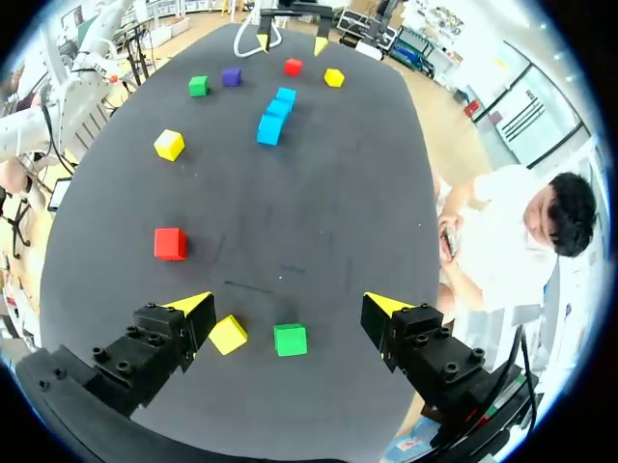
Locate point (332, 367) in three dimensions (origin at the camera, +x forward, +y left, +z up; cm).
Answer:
(20.5, -4.6, -17.9)

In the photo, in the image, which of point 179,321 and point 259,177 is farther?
point 259,177

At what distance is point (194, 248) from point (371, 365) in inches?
10.77

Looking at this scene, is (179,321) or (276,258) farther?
(276,258)

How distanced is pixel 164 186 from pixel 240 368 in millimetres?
249

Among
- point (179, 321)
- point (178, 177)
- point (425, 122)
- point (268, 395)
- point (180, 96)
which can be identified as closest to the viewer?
point (179, 321)

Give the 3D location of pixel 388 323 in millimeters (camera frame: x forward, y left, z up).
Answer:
(73, -39, -42)

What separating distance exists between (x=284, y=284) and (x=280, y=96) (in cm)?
28.5

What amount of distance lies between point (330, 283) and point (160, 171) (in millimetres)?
276

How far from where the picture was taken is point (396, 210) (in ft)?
0.978

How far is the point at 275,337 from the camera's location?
0.638ft

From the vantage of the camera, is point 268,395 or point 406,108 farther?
point 406,108

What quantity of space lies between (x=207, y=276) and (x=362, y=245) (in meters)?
0.201

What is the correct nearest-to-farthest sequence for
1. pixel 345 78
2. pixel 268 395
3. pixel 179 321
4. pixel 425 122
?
pixel 179 321 → pixel 268 395 → pixel 345 78 → pixel 425 122

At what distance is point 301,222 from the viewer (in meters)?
0.257

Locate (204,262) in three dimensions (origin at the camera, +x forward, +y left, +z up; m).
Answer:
(0.216, 0.105, -0.044)

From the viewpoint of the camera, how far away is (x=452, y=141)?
6.281 ft

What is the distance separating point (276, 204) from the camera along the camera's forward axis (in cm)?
25.8

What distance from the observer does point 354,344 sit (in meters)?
0.220

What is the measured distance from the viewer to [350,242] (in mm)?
263

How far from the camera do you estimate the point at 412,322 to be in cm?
6.0

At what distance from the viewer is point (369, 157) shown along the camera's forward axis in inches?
12.68

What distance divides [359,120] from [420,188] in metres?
0.178
